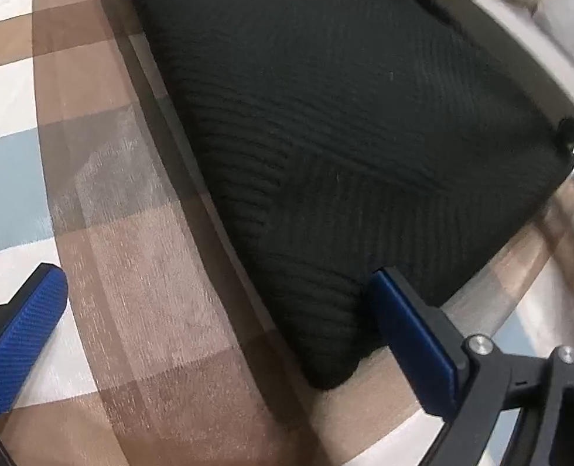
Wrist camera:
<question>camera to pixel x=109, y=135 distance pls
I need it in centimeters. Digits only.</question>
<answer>15.5</answer>
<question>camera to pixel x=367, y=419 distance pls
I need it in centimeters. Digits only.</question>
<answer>13.1</answer>
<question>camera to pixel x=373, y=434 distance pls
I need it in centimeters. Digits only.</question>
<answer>12.9</answer>
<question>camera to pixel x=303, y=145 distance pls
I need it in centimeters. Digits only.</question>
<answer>14.8</answer>
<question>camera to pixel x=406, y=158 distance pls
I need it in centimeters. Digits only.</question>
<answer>16.7</answer>
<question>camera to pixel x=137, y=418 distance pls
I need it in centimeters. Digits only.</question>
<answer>10.9</answer>
